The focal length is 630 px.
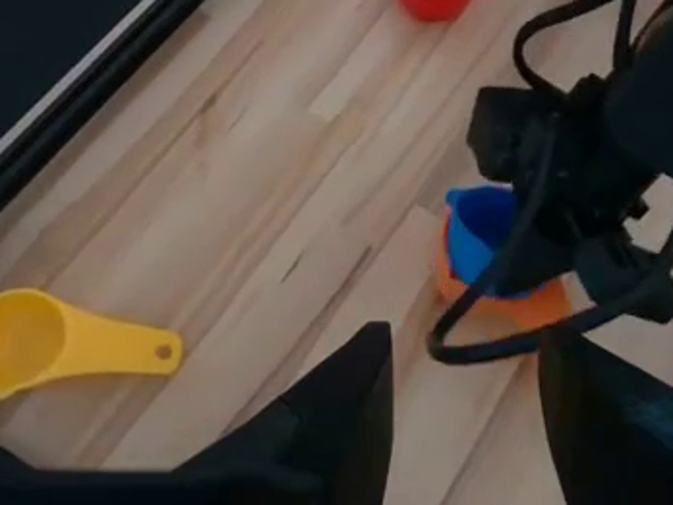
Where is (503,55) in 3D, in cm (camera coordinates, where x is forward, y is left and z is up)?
(54.9, -15.1, 17.8)

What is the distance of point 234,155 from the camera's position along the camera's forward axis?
0.518 m

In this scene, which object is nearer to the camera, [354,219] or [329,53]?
[354,219]

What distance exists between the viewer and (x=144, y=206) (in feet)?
1.655

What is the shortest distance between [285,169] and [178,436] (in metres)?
0.215

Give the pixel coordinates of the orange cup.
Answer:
(517,308)

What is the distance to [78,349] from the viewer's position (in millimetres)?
435

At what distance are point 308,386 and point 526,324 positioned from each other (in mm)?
398

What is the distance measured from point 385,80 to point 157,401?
314 mm

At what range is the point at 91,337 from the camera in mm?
438

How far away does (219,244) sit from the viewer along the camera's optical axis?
0.494 m

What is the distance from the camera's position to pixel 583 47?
55.3 cm

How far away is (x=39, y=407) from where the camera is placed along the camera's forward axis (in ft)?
1.504

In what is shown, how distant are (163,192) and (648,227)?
39.6 cm

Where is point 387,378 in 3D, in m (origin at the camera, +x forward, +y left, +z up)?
(0.087, -0.007, -0.018)

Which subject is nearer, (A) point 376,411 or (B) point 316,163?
(A) point 376,411

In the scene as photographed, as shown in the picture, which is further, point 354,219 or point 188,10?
point 188,10

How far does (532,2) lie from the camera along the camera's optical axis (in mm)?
567
